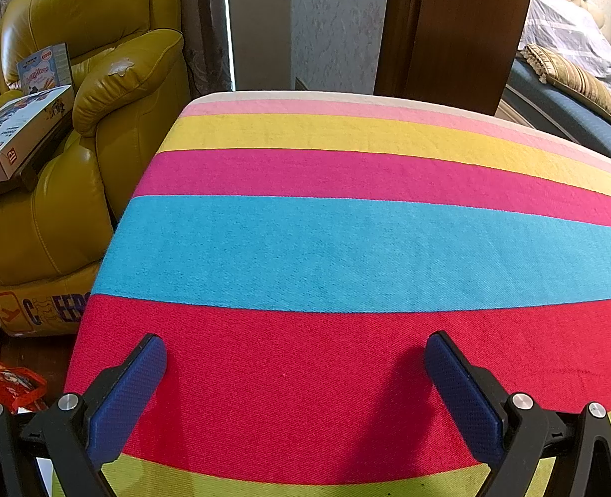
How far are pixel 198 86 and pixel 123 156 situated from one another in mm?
914

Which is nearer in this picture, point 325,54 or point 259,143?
point 259,143

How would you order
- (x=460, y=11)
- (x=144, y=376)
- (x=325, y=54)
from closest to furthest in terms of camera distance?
1. (x=144, y=376)
2. (x=460, y=11)
3. (x=325, y=54)

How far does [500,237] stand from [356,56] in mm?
583

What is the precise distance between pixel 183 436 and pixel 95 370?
0.156 ft

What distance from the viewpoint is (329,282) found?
128 mm

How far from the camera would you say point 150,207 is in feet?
0.495

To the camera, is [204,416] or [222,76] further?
[222,76]

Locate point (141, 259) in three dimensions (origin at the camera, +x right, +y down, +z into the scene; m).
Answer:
(-0.077, 0.005, 0.131)

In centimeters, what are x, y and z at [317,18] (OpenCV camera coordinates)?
(4.2, -69.2, 74.2)

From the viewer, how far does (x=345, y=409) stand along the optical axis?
9.8 cm

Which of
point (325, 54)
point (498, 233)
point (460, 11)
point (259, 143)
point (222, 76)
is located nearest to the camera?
point (498, 233)

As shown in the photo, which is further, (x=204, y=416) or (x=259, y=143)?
(x=259, y=143)

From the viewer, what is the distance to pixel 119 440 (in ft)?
0.207

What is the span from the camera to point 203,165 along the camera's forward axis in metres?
0.171

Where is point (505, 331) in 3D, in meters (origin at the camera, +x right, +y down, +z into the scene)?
(0.090, 0.037, 0.114)

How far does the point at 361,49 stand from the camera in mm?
530

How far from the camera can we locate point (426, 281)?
0.129 meters

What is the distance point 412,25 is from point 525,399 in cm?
49.0

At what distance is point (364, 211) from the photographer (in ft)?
0.498

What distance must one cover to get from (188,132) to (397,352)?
0.612 feet

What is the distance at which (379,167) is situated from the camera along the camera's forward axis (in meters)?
0.171

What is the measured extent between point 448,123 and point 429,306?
0.161 meters
